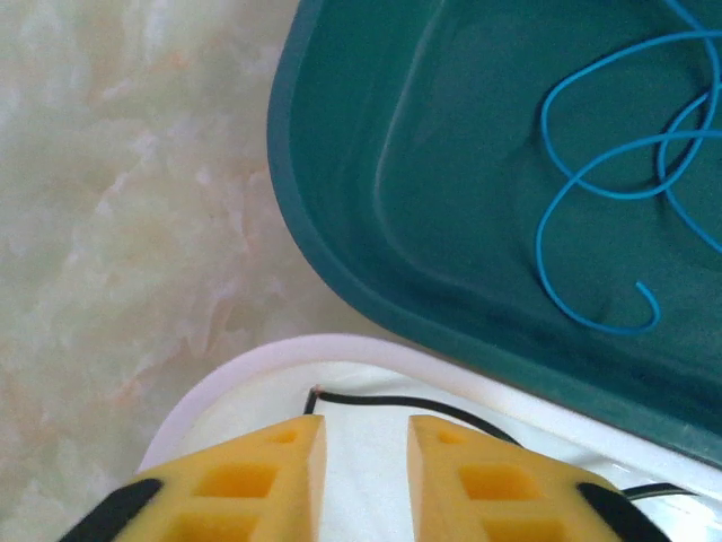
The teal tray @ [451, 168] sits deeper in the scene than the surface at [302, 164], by 5.0 centimetres.
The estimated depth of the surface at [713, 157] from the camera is 13.8 centimetres.
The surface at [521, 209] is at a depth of 14.8 centimetres.
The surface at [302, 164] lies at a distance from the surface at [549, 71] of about 10.0 centimetres.
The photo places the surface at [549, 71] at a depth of 14.8 centimetres.
